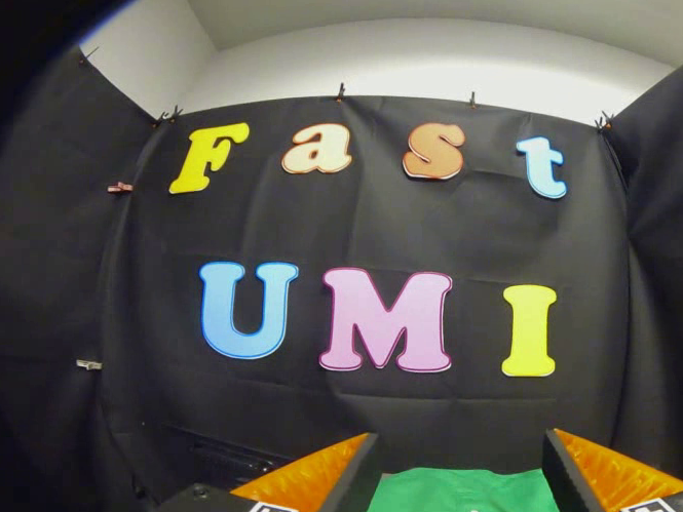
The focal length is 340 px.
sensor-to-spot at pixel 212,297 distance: 995 millimeters
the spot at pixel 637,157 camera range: 744 millimeters
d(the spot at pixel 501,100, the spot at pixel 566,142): 344 millimeters
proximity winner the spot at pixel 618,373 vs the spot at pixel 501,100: The spot at pixel 618,373
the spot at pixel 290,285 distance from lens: 959 millimeters
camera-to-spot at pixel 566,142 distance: 963 millimeters
